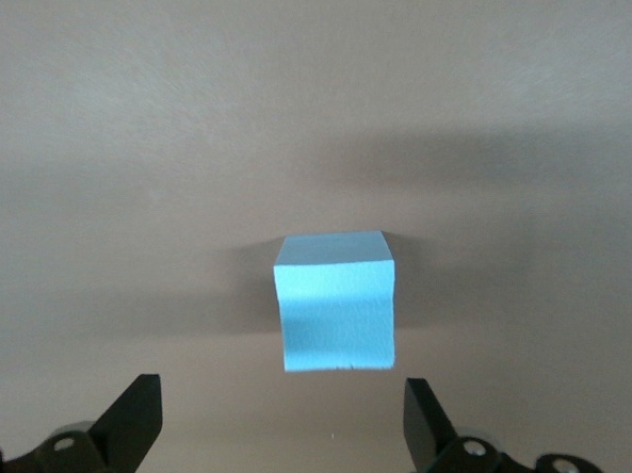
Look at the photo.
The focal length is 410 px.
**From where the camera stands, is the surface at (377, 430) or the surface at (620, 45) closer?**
The surface at (620, 45)

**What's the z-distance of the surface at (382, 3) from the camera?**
Approximately 230 mm

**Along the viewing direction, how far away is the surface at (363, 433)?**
Approximately 293 mm

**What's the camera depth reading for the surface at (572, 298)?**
Approximately 267 mm

